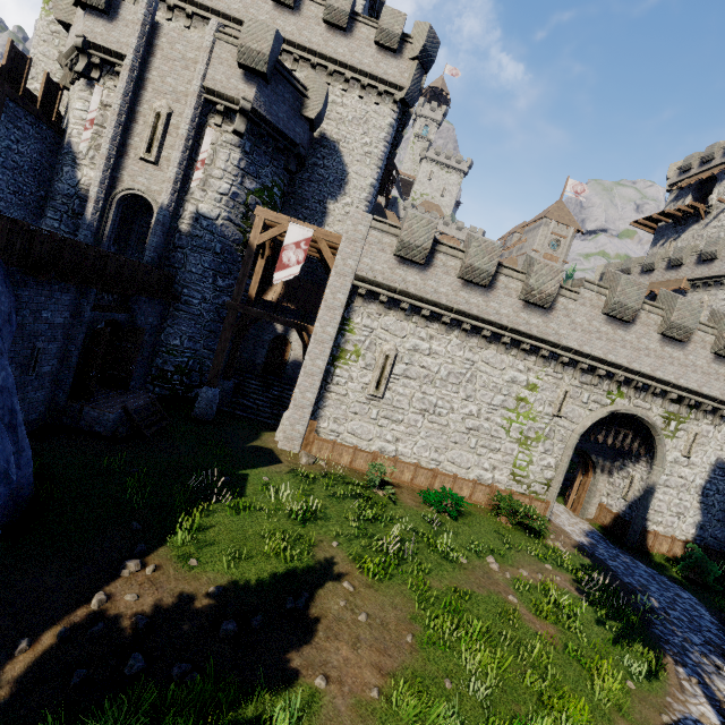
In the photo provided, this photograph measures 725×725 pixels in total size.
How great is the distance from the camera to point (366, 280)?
15.6 metres

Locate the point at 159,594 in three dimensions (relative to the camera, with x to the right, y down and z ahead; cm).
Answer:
(-382, 435, 681)

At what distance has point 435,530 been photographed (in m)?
13.4

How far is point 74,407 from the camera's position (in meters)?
11.9

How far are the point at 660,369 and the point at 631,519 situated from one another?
7.99m

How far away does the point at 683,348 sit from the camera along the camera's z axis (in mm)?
17297

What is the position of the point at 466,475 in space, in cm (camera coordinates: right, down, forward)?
(499, 542, 1744)

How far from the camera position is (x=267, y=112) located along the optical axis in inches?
675

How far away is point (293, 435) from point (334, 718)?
10787mm

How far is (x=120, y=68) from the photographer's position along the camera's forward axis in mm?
15922

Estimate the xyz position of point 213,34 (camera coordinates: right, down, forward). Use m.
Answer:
(-6.54, -14.39, 15.91)

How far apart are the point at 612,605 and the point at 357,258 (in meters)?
15.5

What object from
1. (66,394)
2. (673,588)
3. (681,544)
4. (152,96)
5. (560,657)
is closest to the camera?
(560,657)

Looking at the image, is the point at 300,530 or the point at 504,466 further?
the point at 504,466

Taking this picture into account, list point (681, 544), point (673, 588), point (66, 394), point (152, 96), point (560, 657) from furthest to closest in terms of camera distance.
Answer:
1. point (681, 544)
2. point (152, 96)
3. point (673, 588)
4. point (66, 394)
5. point (560, 657)

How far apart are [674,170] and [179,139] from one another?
57877 millimetres

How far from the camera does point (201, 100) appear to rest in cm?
1625

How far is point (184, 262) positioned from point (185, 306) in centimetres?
208

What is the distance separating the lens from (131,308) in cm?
1438

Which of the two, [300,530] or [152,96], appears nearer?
[300,530]

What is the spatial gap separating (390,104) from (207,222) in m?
13.0

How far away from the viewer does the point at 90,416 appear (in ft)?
39.4
